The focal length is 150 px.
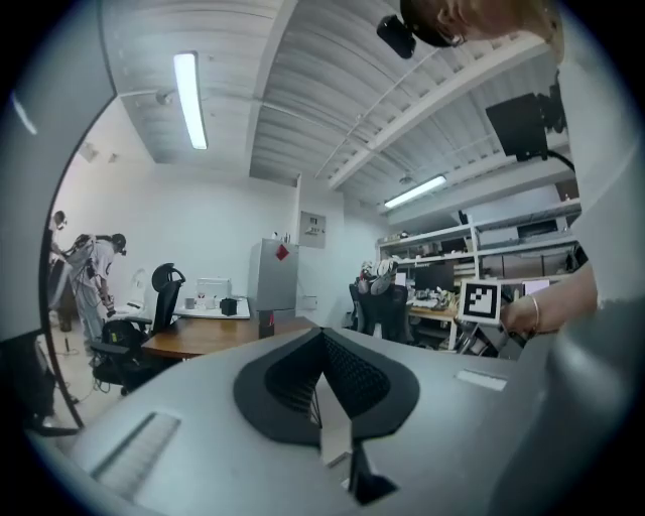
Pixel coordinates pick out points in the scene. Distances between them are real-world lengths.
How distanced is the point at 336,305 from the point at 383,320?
1.46 metres

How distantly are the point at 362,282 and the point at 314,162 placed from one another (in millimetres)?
2198

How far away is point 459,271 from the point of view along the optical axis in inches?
75.42

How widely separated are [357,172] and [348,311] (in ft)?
8.73

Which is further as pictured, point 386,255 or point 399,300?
point 386,255

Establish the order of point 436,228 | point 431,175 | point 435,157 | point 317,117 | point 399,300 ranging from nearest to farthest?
point 399,300 → point 317,117 → point 435,157 → point 431,175 → point 436,228

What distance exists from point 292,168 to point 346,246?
1.82 m

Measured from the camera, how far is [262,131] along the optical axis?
166.2 centimetres

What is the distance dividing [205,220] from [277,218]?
1.15 metres

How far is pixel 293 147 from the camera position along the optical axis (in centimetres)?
202.1

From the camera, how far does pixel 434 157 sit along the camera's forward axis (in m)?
1.91

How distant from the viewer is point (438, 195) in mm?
2824

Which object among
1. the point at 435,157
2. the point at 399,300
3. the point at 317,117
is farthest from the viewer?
the point at 435,157

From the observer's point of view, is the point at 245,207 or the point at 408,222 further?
the point at 408,222

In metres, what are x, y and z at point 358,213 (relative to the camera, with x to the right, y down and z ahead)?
(0.829, -1.015, 3.441)

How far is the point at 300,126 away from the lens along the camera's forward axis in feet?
5.39

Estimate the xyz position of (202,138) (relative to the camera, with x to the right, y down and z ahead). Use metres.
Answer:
(-1.332, -1.302, 1.153)

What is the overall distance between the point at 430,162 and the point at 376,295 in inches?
98.73

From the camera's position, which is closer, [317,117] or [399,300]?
[399,300]

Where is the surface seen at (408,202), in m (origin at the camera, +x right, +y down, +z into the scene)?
(2.205, -1.400, 3.492)

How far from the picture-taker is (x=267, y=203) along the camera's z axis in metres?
2.42

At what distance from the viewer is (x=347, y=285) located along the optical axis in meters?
2.91

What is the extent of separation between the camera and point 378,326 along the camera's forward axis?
52.57 inches
